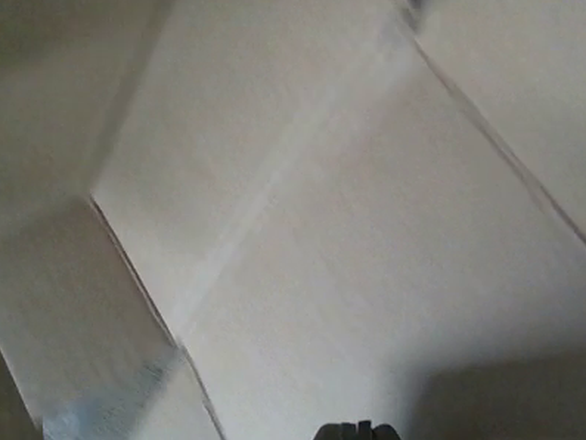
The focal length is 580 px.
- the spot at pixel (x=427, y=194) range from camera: 3.9 inches.
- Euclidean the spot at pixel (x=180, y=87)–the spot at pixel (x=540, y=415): 4.5 inches.
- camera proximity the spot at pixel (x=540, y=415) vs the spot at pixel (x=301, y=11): The spot at pixel (x=540, y=415).
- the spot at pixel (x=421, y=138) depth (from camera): 3.9 inches.
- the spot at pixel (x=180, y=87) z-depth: 6.0 inches.
